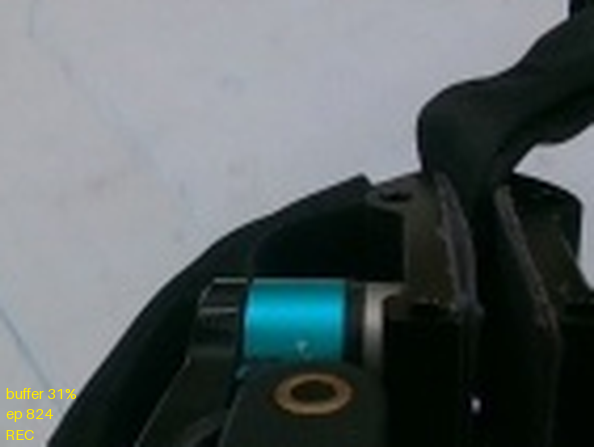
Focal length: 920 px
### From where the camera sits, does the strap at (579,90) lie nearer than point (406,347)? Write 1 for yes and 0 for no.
0

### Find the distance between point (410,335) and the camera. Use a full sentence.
Measured from the camera, point (410,335) is 78 millimeters away.

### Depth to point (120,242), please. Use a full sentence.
From the look of it, point (120,242) is 248 millimeters from the camera.

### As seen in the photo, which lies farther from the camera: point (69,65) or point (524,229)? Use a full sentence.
Between point (69,65) and point (524,229), the more distant from the lens is point (69,65).

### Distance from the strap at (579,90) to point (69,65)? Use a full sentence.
From point (69,65) to the strap at (579,90) it is 206 millimeters.

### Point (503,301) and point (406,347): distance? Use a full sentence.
A string stretched from point (503,301) to point (406,347) would measure 14 millimeters.

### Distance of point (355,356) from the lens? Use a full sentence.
From the lens, point (355,356) is about 81 millimeters away.

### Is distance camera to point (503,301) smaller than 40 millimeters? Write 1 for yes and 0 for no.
0

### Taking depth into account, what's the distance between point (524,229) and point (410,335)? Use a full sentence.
Point (524,229) and point (410,335) are 20 millimeters apart.

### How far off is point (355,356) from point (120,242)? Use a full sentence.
From point (120,242) to point (355,356) it is 176 millimeters.

